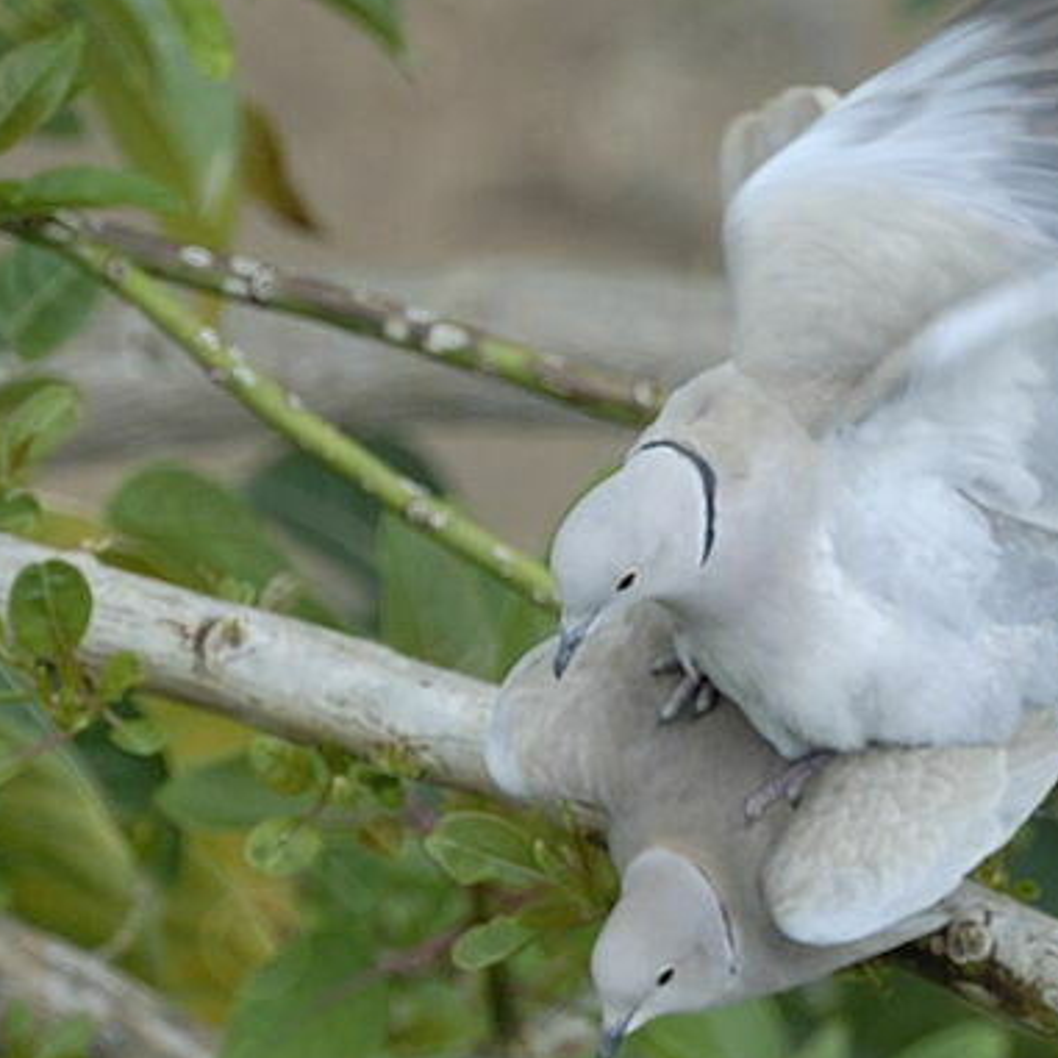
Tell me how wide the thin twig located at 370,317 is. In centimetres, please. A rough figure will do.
1 cm
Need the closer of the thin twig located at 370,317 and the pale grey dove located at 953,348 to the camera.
the pale grey dove
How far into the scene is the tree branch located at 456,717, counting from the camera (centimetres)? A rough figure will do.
114 cm
